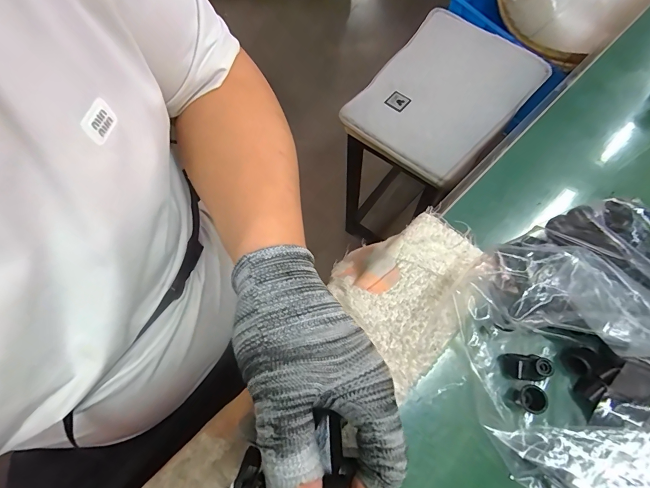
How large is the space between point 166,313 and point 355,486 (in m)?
0.21

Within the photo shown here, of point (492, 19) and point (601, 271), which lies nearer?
point (601, 271)

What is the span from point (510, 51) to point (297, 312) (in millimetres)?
756

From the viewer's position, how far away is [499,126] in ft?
2.05

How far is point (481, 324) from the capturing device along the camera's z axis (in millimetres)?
266

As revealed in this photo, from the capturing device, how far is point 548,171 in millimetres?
547

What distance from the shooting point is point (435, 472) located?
0.829 ft

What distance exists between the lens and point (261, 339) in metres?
0.17

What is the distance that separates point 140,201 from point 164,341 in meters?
0.13

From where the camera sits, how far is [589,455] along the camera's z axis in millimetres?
221

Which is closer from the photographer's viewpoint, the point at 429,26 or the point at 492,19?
the point at 429,26

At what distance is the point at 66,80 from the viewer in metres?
0.18

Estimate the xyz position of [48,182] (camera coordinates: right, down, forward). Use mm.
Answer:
(-140, -31, 179)

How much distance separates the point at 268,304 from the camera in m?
0.18

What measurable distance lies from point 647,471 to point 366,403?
0.592 ft

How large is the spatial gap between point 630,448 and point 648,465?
1.1 centimetres

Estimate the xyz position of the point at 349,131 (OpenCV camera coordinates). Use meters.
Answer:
(0.047, -0.212, 0.670)

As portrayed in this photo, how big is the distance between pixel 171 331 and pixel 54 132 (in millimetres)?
184

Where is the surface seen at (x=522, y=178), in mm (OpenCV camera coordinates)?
(321, -106, 576)

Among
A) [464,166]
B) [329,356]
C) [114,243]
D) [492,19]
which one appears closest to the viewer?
[329,356]

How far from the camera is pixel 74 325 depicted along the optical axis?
0.727 ft

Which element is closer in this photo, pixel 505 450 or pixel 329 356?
pixel 329 356

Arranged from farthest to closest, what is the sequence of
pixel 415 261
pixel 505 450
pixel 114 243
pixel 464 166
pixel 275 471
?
pixel 464 166
pixel 415 261
pixel 505 450
pixel 114 243
pixel 275 471
